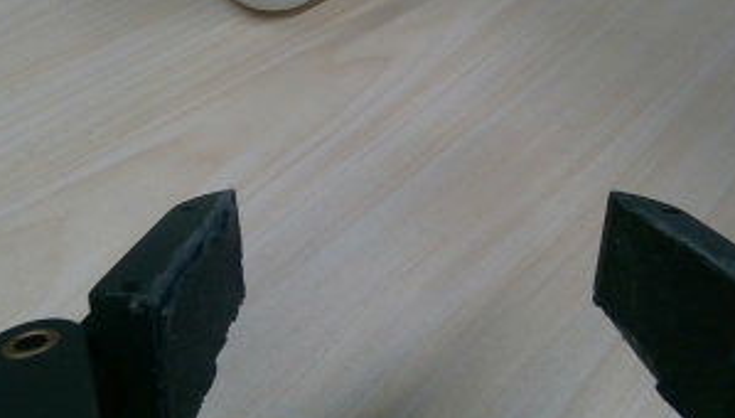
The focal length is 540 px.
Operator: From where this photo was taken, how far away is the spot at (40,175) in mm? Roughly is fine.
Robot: Roughly 181 mm
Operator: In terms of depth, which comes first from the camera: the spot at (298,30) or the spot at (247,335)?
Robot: The spot at (247,335)
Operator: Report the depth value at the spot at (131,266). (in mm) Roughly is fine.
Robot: Roughly 72 mm
